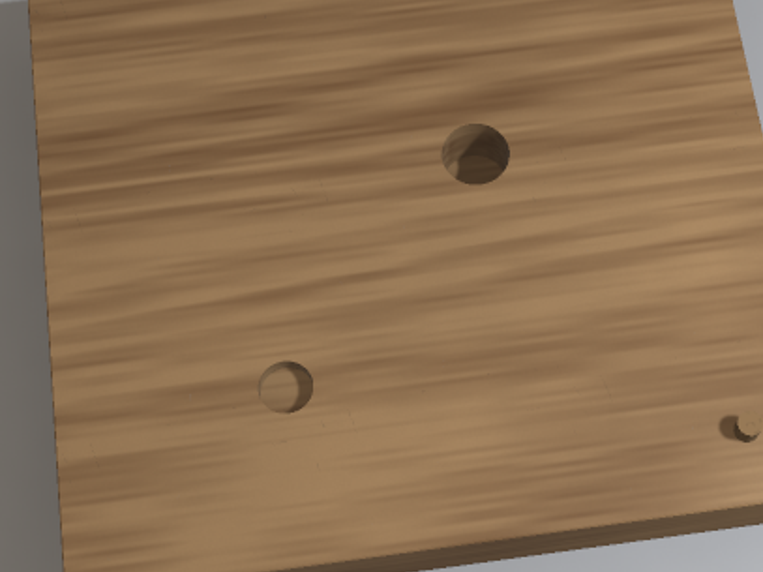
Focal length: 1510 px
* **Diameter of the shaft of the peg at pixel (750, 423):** 0.7 centimeters
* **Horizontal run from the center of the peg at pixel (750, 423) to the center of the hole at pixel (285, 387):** 13.0 centimeters
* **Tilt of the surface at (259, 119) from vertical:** 90 degrees
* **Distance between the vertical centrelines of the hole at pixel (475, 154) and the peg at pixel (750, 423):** 11.5 centimeters
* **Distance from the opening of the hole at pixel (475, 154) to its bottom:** 2.1 centimeters
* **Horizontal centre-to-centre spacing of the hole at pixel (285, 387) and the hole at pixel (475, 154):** 9.1 centimeters
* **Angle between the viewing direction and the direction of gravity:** 23 degrees
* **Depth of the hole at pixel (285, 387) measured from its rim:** 0.6 centimeters
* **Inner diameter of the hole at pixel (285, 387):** 1.6 centimeters
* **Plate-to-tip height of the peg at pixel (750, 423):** 0.7 centimeters
